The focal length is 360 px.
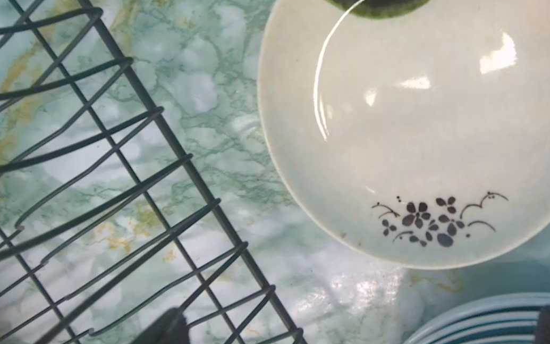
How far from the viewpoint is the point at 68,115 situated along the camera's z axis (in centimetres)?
26.8

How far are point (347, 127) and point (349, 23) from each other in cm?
4.9

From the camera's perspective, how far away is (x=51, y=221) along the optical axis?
1.022 feet

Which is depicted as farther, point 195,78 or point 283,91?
point 195,78

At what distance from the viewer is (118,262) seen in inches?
11.60

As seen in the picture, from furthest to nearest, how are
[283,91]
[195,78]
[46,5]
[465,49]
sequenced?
[46,5]
[195,78]
[283,91]
[465,49]

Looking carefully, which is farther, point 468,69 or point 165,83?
point 165,83

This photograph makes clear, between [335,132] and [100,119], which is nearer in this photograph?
[335,132]

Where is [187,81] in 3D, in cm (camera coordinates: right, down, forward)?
(-4.7, -5.0, 21.7)

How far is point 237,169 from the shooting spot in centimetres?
22.1

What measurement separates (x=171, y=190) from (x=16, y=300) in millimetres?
198

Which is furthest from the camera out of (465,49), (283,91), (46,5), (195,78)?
(46,5)

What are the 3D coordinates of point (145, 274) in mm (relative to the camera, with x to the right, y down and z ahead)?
(-84, 64, 287)

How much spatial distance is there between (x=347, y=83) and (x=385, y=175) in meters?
0.05

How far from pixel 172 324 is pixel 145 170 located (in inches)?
6.38

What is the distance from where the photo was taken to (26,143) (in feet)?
0.97

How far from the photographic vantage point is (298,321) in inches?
9.41

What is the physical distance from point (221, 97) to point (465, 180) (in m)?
0.14

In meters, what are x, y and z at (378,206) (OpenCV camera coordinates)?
(0.055, 0.017, 0.181)

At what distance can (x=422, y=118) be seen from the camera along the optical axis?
16.0cm

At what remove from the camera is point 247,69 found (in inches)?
7.71

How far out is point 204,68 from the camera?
20.9 centimetres
